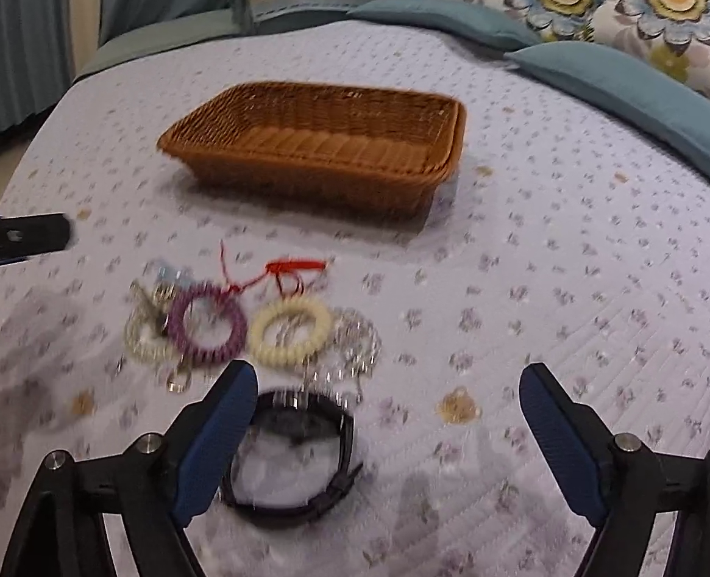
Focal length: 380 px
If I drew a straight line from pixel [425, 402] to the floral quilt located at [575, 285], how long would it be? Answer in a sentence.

The floral quilt located at [575, 285] lies at a distance from pixel [425, 402] of about 16.0 cm.

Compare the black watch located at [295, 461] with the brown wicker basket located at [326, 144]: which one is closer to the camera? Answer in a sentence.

Checking the black watch located at [295, 461] against the brown wicker basket located at [326, 144], the one with less depth is the black watch.

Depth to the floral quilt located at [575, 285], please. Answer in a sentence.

The floral quilt located at [575, 285] lies at roughly 25.7 cm from the camera.

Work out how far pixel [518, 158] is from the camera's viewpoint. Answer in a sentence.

The estimated depth of pixel [518, 158] from the camera is 43.9 cm.

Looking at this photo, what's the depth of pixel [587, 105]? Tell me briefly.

Pixel [587, 105] is at a depth of 55.4 cm.

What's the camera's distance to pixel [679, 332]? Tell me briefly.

Pixel [679, 332] lies at roughly 22.0 cm from the camera.

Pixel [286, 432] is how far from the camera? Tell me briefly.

In camera coordinates, pixel [286, 432] has a depth of 17.6 cm.

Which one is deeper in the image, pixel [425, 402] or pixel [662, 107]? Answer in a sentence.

Given pixel [662, 107] and pixel [425, 402], the farther one from the lens is pixel [662, 107].

